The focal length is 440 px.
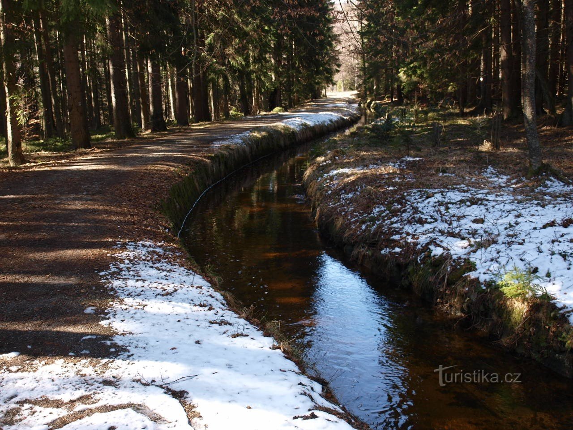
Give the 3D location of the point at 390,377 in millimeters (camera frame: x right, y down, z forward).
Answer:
(1291, 2026, 5504)

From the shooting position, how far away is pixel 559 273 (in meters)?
6.17

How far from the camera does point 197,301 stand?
6.00 metres

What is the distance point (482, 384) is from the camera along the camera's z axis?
5438 millimetres

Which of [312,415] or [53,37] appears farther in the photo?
[53,37]

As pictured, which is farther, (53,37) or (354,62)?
(354,62)

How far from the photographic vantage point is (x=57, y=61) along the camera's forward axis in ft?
90.2

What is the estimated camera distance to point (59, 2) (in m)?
13.4

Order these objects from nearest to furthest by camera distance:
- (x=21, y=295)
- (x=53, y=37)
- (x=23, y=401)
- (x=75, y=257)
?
(x=23, y=401)
(x=21, y=295)
(x=75, y=257)
(x=53, y=37)

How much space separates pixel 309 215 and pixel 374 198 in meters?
2.61

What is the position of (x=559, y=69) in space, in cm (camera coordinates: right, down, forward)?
(1562, -830, 2527)

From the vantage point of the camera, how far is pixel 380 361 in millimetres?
5848

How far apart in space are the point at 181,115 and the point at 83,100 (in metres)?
8.82

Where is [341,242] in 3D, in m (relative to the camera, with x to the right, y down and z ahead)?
(1.25, 0.61, 10.03)

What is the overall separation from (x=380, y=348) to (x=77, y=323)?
390 cm

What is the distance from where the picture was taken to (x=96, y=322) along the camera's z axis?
199 inches

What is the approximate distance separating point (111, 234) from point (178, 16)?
1460cm

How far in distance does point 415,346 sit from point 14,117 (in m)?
12.3

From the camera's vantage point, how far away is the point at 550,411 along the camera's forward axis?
4930mm

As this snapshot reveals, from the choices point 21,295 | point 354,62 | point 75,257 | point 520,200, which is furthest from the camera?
point 354,62

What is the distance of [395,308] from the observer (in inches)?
290

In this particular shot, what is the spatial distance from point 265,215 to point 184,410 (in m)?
9.09

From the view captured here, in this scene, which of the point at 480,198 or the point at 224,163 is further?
the point at 224,163
